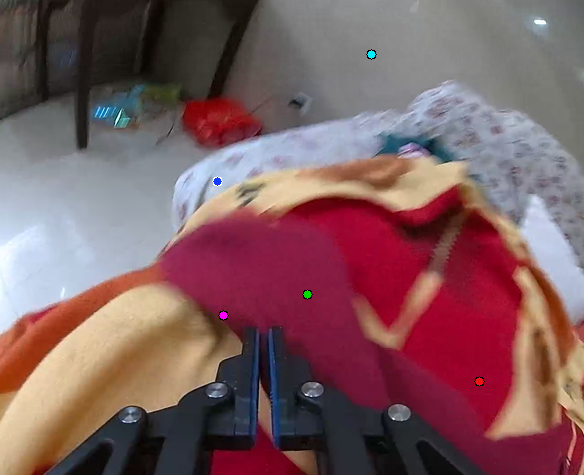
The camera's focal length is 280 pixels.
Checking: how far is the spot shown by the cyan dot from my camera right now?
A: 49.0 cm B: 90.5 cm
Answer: B
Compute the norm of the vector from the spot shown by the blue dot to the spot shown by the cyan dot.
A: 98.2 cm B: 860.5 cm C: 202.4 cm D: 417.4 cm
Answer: A
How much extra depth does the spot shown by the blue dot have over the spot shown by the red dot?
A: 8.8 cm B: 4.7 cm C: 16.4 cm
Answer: C
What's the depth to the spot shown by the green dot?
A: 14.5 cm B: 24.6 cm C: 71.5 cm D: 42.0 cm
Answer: A
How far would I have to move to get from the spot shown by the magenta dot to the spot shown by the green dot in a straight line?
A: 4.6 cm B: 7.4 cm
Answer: A
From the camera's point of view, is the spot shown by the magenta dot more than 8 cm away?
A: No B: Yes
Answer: B
